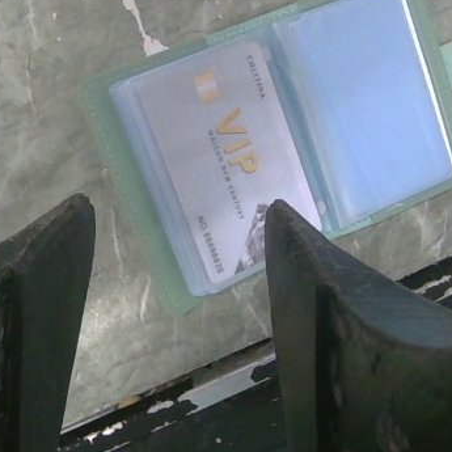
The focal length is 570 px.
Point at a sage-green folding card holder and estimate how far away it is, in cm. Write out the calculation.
Position in the image: (336, 74)
Opposite edges: (288, 5), (377, 221)
Size in the image = sqrt((377 - 288)^2 + (221 - 5)^2) = 234 px
Physical size ≈ 10.4 cm
Depth = focal length * physical size / size in the image = 570 * 10.4 / 234 = 25.3 cm
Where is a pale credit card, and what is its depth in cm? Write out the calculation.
Position in the image: (208, 96)
Opposite edges: (172, 181), (291, 137)
Size in the image = sqrt((291 - 172)^2 + (181 - 137)^2) = 127 px
Physical size ≈ 5.3 cm
Depth = focal length * physical size / size in the image = 570 * 5.3 / 127 = 23.8 cm
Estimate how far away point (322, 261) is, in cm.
9.9
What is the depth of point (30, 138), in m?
0.227
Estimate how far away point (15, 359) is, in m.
0.087
